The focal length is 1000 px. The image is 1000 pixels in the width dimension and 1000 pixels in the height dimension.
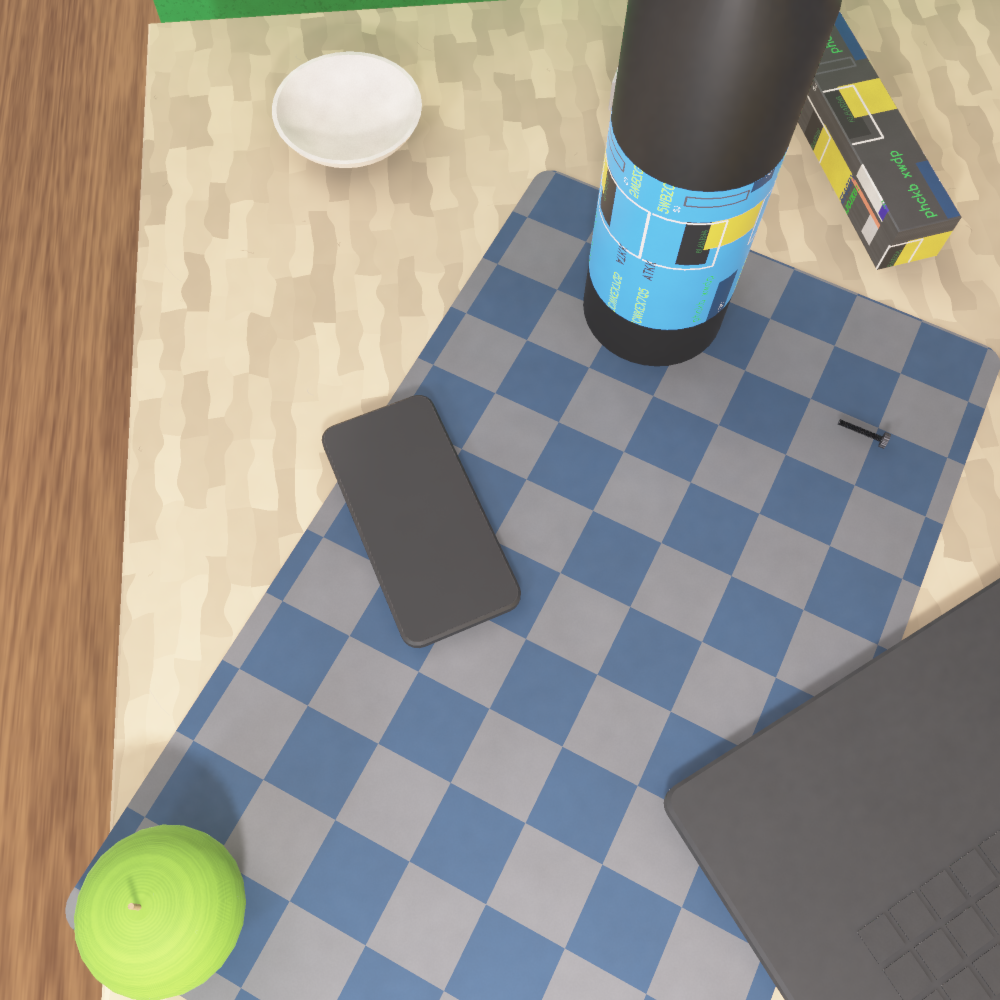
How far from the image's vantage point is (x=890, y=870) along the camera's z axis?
1.590ft

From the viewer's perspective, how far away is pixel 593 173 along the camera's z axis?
676 millimetres

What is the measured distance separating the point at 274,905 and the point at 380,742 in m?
0.092

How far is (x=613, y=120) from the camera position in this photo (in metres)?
0.483

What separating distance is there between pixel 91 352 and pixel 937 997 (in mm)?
1403

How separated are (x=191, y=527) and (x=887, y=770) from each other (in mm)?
394

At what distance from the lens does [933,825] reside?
1.619 feet

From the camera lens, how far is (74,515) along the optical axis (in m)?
1.400

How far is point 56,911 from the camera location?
3.908ft

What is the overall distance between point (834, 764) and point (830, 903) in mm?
66

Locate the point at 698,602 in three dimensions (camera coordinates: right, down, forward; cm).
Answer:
(10.9, 5.6, 55.2)

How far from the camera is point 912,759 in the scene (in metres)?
0.506

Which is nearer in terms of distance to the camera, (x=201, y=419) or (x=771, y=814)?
(x=771, y=814)

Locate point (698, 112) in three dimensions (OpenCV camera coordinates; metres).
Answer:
(0.085, -0.166, 0.430)

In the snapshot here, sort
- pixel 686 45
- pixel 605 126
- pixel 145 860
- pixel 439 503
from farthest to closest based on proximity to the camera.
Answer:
pixel 605 126 > pixel 439 503 > pixel 145 860 > pixel 686 45

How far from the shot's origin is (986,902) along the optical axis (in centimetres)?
47.8

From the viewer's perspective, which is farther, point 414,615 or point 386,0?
point 386,0
